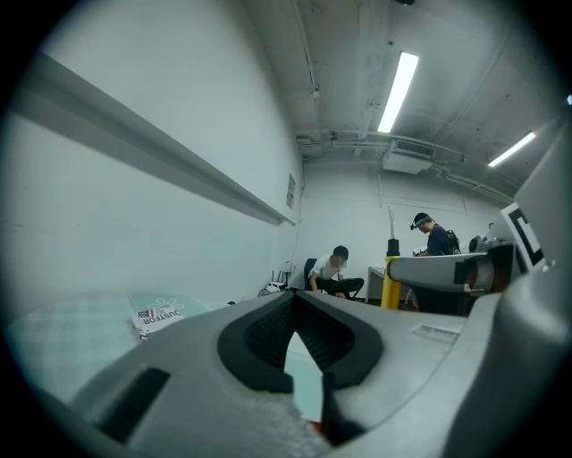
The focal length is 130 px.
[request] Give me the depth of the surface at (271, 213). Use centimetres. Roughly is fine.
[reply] 190 centimetres.
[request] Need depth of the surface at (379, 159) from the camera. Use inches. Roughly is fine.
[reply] 98 inches.
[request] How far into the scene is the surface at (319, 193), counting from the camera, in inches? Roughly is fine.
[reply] 109 inches.
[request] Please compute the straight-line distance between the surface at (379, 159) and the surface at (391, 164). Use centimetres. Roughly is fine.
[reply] 46 centimetres.
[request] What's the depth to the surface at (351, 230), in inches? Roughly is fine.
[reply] 99 inches.
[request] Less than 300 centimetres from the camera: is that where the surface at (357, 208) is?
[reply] Yes.
